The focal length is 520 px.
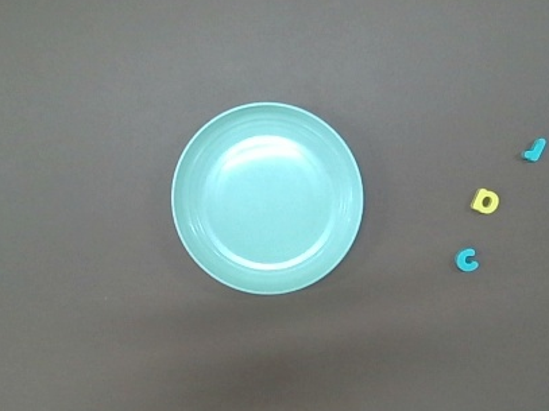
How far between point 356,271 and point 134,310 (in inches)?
9.84

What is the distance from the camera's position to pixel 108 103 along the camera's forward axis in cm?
56.3

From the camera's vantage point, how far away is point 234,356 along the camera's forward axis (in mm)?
575

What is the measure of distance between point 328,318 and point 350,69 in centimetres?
26.8

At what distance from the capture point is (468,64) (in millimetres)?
558

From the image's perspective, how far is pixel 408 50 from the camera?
0.56 m

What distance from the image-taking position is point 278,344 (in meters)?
0.57

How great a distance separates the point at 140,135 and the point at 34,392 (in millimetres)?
317

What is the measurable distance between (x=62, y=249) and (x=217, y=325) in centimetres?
18.9

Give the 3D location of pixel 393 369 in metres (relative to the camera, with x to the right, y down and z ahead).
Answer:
(0.134, 0.186, 0.574)

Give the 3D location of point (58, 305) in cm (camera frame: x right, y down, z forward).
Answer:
(-24.0, 11.1, 57.3)

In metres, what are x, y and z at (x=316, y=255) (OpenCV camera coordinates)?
(0.045, 0.054, 0.559)

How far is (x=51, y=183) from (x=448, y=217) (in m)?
0.43

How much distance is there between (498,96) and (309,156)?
20.9cm

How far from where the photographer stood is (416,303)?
0.57m

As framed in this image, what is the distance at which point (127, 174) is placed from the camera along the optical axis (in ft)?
1.86

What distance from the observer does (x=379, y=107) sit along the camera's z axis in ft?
1.84

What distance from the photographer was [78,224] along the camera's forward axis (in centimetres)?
56.9
